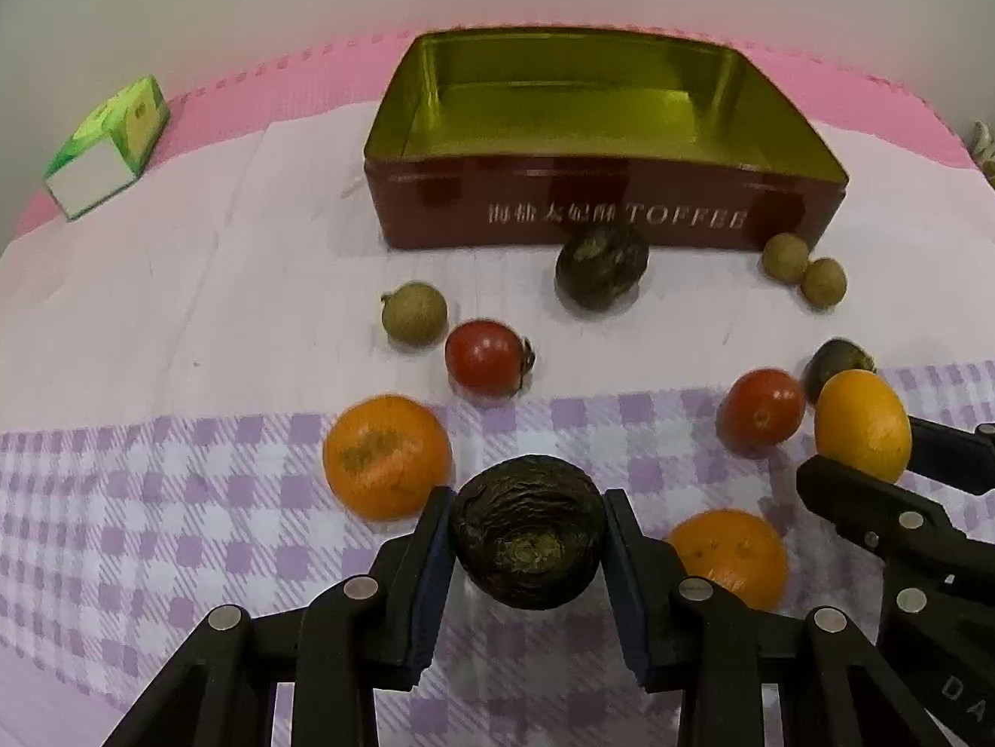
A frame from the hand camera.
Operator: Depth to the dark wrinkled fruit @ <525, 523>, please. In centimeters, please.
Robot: 10.4 centimeters.
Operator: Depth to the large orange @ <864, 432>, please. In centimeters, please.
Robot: 11.0 centimeters.
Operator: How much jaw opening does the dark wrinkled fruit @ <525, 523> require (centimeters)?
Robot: 3.7 centimeters.
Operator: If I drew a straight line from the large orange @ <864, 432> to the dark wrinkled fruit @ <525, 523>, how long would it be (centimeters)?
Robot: 10.2 centimeters.
